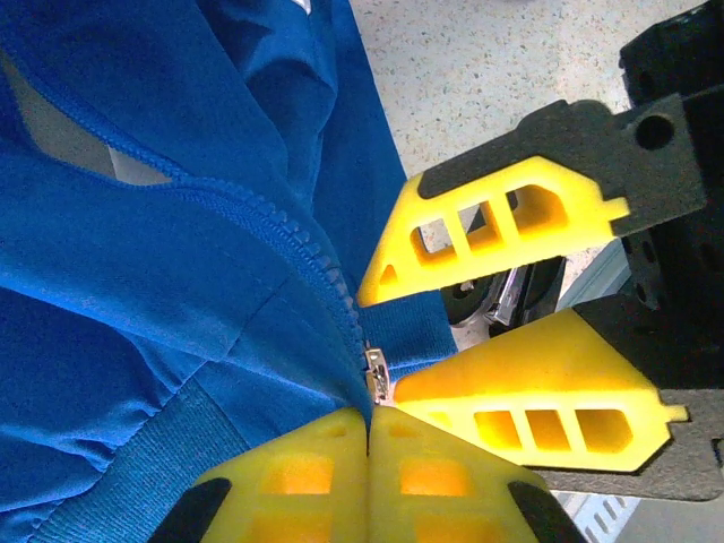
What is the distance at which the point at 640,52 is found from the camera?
9.7 cm

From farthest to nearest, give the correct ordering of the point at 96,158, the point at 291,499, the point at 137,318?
the point at 96,158, the point at 137,318, the point at 291,499

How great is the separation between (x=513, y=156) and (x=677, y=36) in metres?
0.05

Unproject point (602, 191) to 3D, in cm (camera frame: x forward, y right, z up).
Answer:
(8.2, 4.5, 1.5)

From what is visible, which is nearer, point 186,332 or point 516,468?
point 516,468

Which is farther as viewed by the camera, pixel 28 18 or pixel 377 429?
pixel 28 18

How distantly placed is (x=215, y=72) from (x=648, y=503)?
15.21 inches

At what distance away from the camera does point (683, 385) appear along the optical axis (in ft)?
0.28

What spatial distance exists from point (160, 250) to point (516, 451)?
11.2 centimetres

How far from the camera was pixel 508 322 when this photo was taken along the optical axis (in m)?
0.25

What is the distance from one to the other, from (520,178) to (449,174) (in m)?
0.01

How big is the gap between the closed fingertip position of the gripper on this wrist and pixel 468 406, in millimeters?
29

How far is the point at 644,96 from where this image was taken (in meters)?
0.10

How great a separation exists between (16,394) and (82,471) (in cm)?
3.7

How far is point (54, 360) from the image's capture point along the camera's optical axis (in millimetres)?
162

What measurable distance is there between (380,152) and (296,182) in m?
0.07

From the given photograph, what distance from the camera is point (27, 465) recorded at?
15.8 cm

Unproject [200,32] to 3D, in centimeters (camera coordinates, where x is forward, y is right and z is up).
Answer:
(17.7, -6.5, 9.7)

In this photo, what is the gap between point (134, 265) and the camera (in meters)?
0.13

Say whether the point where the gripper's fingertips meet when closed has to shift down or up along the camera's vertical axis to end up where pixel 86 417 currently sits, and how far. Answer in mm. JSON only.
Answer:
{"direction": "down", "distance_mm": 20}

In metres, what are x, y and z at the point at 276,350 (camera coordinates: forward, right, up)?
(0.121, -0.023, -0.022)

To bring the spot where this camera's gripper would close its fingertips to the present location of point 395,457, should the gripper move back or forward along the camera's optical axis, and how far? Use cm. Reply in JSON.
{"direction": "back", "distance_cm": 2.3}

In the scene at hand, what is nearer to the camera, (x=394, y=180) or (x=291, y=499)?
(x=291, y=499)

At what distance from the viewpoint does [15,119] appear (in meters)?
0.18

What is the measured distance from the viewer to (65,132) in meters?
0.19

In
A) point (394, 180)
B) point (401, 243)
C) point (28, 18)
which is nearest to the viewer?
point (401, 243)

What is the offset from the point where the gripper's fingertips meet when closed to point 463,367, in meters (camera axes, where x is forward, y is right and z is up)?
(0.030, 0.027, 0.007)
